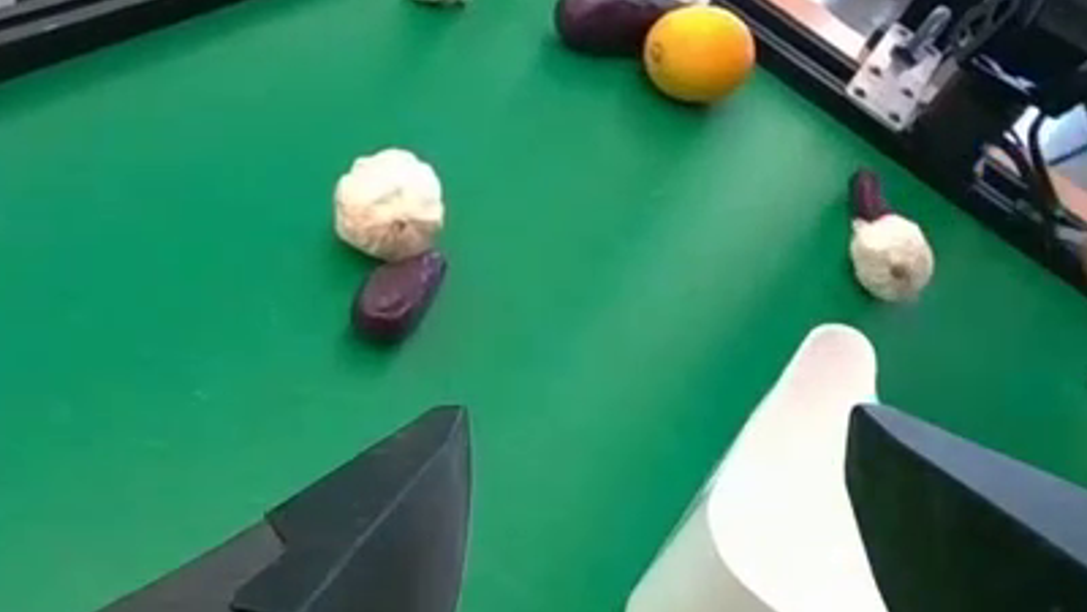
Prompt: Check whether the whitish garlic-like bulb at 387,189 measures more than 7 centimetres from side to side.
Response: No

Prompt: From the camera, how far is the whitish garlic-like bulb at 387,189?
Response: 35.8 centimetres

